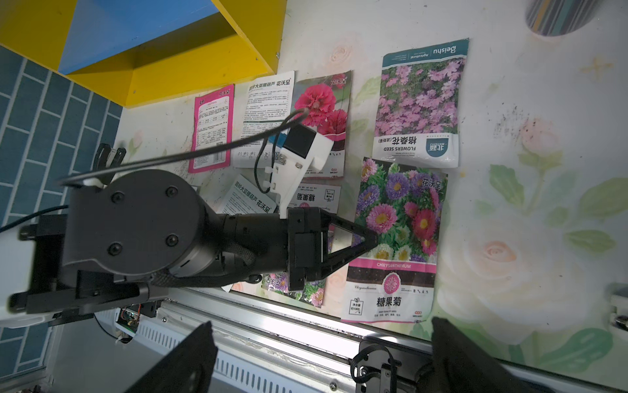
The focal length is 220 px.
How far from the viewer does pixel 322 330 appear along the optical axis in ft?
1.042

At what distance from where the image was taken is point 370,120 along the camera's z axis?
1.125 feet

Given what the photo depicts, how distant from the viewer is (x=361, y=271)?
26.7 cm

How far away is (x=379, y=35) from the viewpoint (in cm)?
36.1

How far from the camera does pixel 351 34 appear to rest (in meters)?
0.382

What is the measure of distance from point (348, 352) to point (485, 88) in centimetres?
37.4

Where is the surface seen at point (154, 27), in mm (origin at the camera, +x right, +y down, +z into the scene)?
(-266, -270, 362)

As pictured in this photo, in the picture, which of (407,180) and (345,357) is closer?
(407,180)

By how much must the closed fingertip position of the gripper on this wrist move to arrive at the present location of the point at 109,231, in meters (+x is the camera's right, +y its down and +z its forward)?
(-0.126, -0.035, 0.037)

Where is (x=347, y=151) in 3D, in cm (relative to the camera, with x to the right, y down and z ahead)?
(4.9, -7.7, 34.8)

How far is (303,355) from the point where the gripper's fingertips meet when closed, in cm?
27.4

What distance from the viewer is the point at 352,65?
371 mm

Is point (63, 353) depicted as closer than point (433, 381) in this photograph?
No

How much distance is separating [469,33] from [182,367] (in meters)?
0.441

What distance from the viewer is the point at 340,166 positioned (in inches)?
13.63

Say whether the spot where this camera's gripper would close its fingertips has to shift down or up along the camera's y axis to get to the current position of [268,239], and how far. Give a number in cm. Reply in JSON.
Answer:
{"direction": "up", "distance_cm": 2.1}

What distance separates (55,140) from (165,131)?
0.312 metres

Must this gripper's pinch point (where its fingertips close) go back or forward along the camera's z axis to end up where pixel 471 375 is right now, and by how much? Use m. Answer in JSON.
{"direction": "back", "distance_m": 0.026}

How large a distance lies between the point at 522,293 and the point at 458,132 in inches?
7.50

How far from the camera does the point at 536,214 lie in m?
0.248

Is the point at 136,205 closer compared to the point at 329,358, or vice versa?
the point at 136,205

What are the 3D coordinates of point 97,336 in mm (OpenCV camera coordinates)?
(-510, 287, 510)

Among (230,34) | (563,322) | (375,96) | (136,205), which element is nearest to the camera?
(136,205)

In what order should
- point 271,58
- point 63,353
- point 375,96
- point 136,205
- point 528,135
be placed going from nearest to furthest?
point 136,205
point 528,135
point 375,96
point 271,58
point 63,353

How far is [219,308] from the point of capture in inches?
15.45

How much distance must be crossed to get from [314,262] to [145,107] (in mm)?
680

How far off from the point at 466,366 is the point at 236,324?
1.259 ft
